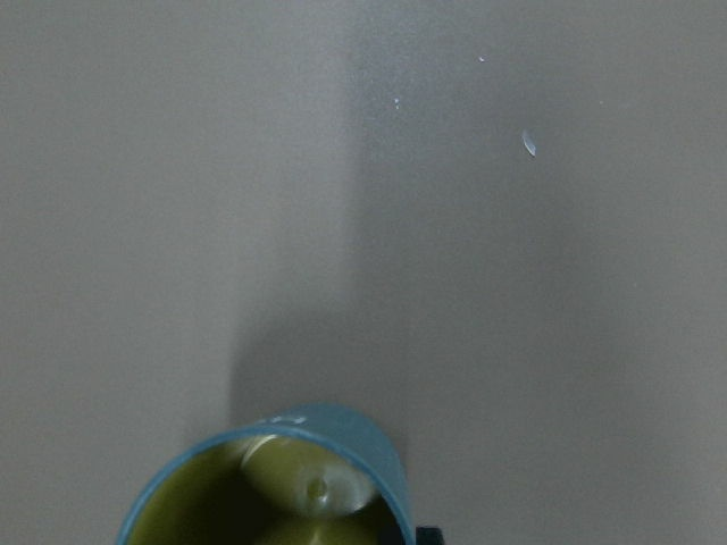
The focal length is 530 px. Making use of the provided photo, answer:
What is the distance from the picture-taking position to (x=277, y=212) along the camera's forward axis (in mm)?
254

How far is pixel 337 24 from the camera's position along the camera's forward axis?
0.266 m

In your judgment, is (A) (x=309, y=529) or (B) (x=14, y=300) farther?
(B) (x=14, y=300)

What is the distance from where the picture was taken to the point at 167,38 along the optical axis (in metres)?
0.268

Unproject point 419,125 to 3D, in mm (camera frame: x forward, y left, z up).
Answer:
(257, -27, 71)

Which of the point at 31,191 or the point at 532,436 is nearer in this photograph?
the point at 532,436

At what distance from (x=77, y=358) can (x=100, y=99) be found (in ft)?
0.424

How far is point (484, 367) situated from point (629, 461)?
7.5 cm

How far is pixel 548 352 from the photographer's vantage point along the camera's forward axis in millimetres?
240

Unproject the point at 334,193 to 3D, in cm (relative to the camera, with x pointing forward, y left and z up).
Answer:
(25.4, 1.5, 3.7)

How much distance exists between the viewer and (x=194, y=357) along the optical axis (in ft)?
0.806

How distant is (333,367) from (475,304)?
0.236 feet

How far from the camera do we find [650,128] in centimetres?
25.2

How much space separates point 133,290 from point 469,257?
0.161 meters

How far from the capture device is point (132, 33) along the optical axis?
270mm

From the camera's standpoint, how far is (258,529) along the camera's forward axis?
228 millimetres

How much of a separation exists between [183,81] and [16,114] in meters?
0.087

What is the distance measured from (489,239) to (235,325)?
126 mm

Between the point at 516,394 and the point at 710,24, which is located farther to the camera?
the point at 710,24

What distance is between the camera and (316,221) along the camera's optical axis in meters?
0.252

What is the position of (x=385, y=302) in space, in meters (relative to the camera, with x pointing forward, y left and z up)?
(0.246, -0.010, -0.015)
